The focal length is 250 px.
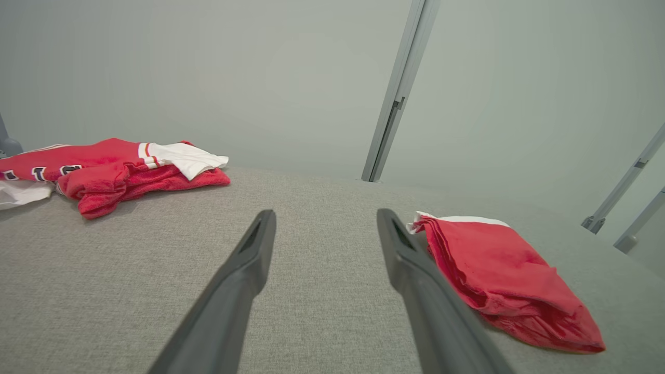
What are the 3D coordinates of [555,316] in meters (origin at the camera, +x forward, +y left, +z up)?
(0.223, -0.202, -0.105)

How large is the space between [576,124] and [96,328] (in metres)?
1.213

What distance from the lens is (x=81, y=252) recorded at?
0.221 m

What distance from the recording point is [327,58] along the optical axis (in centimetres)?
61.9

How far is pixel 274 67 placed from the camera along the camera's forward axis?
0.612m

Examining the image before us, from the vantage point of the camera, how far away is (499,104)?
29.30 inches

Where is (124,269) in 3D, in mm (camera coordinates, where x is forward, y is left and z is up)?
(214, 180, -60)

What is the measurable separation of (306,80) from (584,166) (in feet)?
3.418

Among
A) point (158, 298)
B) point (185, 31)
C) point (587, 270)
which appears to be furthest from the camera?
point (185, 31)

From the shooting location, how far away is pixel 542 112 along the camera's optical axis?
775 millimetres

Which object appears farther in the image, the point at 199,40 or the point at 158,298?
the point at 199,40

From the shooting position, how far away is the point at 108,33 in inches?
20.62

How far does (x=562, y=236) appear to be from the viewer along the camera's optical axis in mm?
462

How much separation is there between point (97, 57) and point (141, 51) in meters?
0.101

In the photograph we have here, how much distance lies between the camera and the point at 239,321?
0.068 m

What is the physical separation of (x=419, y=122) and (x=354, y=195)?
1.487 feet

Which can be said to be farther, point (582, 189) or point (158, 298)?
point (582, 189)

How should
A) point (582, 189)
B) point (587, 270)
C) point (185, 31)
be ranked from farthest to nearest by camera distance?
1. point (582, 189)
2. point (185, 31)
3. point (587, 270)

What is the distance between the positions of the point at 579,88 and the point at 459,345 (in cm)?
107.7

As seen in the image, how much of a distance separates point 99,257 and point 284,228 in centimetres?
17.3

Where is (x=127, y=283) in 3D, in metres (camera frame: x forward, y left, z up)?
(0.204, 0.170, -0.068)

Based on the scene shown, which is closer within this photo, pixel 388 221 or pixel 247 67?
pixel 388 221

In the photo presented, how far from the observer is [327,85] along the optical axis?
25.67 inches
